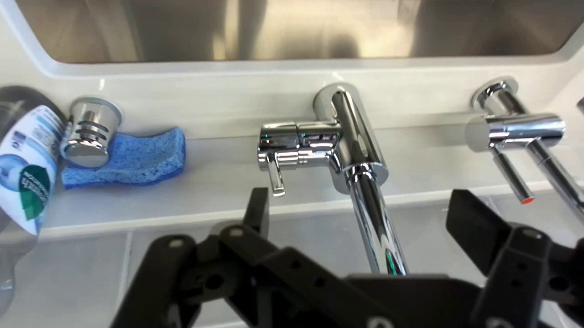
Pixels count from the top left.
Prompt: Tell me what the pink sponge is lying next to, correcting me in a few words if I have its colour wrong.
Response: The sponge is blue, not pink.

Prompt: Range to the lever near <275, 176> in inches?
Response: 12.4 inches

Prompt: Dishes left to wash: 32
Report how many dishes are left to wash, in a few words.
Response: 32 dishes

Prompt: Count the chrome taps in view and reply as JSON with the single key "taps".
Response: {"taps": 2}

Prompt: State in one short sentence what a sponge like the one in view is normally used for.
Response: It is used for washing dishes and wiping surfaces.

